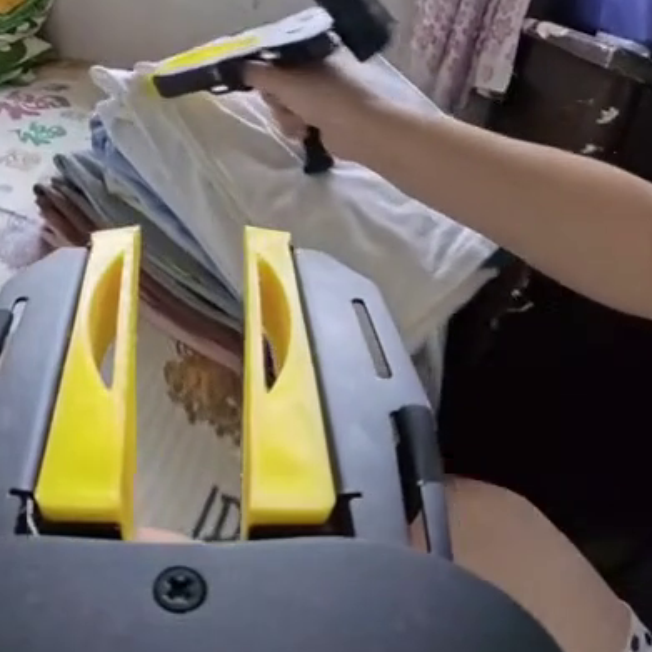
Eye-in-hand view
Q1. Find the depth of the spot at (454, 85). I need it in mm.
A1. 929 millimeters

Q2. which one is more distant the spot at (79, 137) or the spot at (67, 454)
A2. the spot at (79, 137)

Q3. What distance separates the spot at (454, 85) from the spot at (120, 35) (mm)?
A3. 986 millimeters

